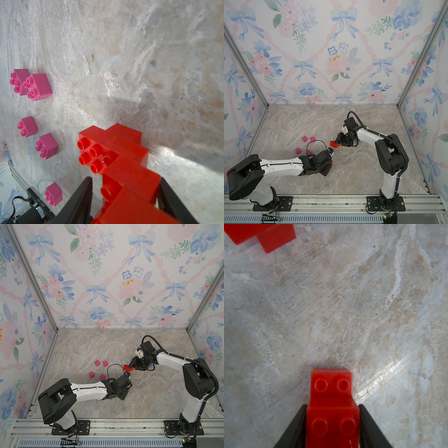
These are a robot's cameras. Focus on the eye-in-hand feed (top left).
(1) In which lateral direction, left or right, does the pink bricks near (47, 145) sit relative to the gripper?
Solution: left
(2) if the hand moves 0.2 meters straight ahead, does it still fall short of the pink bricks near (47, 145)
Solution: Nope
